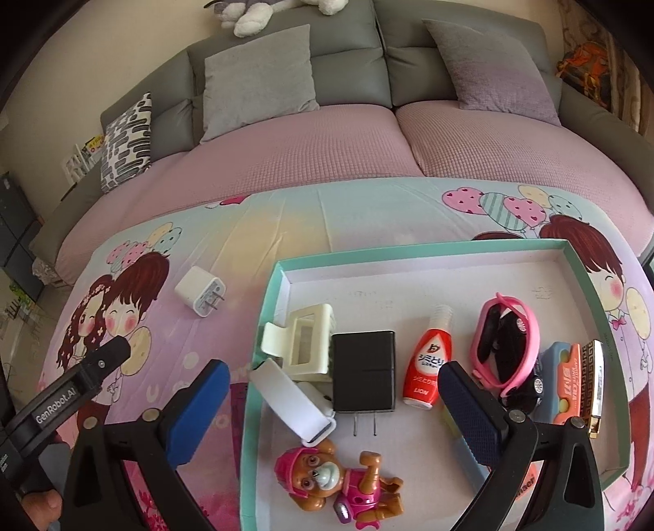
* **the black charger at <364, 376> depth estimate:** 146 millimeters
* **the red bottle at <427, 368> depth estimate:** 147 millimeters
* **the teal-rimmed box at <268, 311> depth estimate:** 194 millimeters
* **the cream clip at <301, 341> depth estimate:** 172 millimeters
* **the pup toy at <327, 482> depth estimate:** 107 millimeters
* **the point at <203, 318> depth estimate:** 234 millimeters
